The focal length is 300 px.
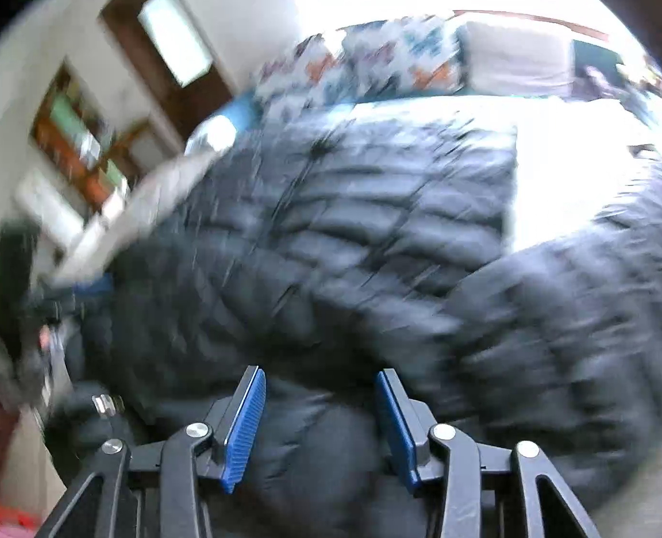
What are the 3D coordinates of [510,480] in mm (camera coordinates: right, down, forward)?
(49, 55, 53)

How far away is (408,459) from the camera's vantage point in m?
0.065

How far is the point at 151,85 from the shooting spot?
1.609 meters

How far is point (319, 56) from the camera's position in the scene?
1.135m

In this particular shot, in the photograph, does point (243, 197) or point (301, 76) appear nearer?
point (243, 197)

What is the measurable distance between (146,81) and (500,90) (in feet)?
7.418

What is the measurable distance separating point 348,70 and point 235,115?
55.6 cm

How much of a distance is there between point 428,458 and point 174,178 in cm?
54.9

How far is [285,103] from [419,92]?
25.54 inches

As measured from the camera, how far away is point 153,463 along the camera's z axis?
56mm

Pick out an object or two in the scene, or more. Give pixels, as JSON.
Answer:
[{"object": "coat", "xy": [342, 262]}]

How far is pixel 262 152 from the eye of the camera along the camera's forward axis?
1.038 feet

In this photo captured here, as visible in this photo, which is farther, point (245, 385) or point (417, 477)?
point (245, 385)

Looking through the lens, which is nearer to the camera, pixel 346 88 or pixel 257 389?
pixel 257 389

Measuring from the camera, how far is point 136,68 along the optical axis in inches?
57.79

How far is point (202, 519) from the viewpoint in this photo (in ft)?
0.134

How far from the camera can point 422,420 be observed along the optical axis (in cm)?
7.9

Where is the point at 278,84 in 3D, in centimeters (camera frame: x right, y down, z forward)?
(-24.9, -92.8, 126.7)
